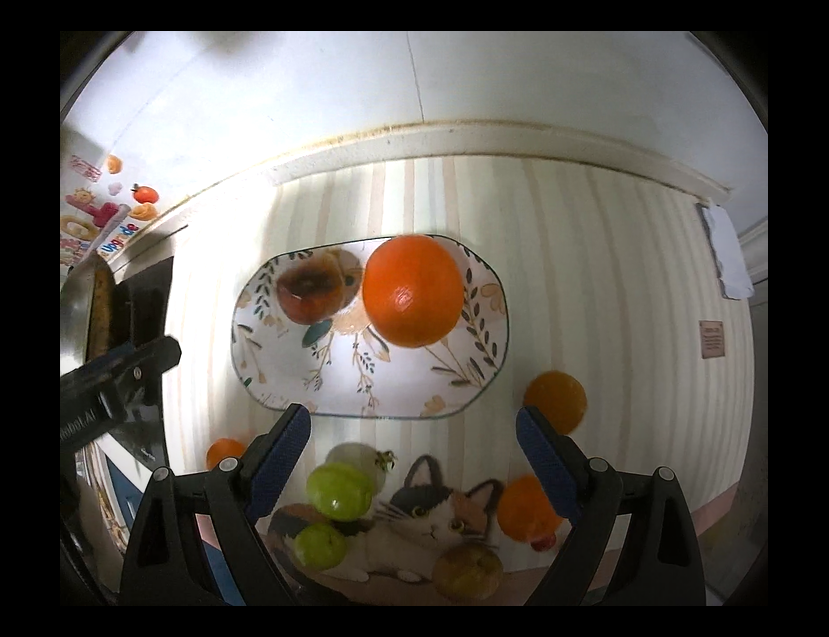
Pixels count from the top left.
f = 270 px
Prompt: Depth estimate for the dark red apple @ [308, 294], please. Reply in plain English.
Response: Estimated at 20.2 cm.

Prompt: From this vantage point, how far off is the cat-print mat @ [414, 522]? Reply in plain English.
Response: Its depth is about 22.1 cm.

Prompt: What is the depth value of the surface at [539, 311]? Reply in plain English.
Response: About 23.3 cm from the camera.

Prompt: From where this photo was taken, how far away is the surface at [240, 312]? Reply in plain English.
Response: It's about 25.4 cm away.

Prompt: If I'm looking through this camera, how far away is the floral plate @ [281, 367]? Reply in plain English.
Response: 25.4 cm from the camera.

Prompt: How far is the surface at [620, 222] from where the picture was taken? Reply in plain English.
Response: 22.9 cm.

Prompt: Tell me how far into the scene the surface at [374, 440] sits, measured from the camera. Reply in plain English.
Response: The camera is 23.9 cm from the surface at [374, 440].

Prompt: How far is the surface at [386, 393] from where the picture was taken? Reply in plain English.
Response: 23.1 cm, roughly.

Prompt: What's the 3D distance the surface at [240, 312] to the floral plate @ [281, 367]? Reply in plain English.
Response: About 7.9 cm.

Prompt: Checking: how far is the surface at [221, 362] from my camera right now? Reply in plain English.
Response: Roughly 27.9 cm.

